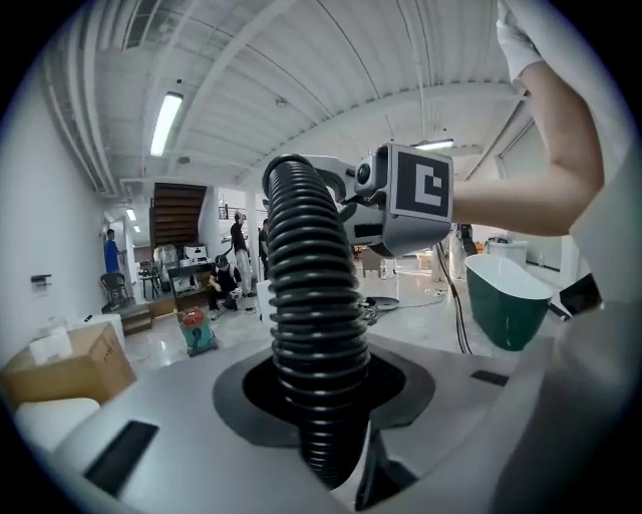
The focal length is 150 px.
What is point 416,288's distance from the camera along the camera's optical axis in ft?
8.159

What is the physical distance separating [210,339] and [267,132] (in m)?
2.995

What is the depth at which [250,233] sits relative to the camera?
3.800 meters

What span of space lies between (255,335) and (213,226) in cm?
300.0

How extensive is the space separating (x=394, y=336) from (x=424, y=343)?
11.88 inches

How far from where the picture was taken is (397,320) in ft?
5.279

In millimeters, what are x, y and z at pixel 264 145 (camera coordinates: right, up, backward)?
(-1000, 2075, -2281)

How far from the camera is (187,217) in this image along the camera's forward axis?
3.333 metres

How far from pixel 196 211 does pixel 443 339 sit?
5553 millimetres

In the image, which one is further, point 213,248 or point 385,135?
point 213,248

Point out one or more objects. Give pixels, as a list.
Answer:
- ribbed hose [316,330]

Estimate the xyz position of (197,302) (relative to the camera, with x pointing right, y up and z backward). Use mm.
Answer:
(-2386, -847, -2432)

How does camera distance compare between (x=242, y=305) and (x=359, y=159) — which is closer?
(x=242, y=305)

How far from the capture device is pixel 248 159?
8.566 ft

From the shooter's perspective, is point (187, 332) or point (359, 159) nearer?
point (187, 332)

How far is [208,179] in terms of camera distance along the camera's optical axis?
2686mm

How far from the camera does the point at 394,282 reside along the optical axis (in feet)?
9.792

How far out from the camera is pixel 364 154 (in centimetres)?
286.7
